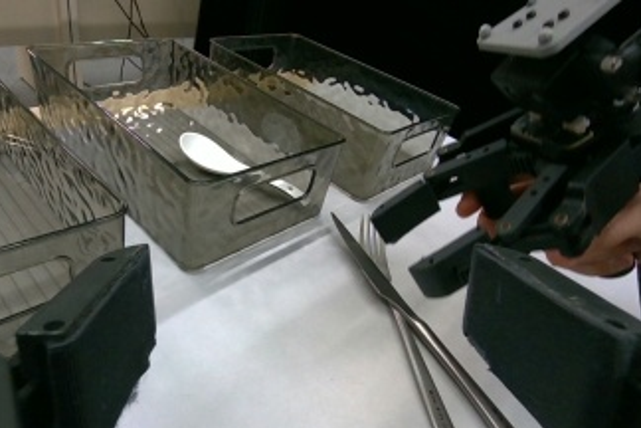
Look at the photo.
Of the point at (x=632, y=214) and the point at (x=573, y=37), the point at (x=632, y=214) is lower.
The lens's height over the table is 0.218 metres.
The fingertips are 0.146 metres off the table.
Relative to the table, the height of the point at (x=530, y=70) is 0.180 metres.
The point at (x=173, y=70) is 0.051 metres above the table.
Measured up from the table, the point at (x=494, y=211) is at 0.102 metres.
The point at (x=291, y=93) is 0.070 metres above the table.
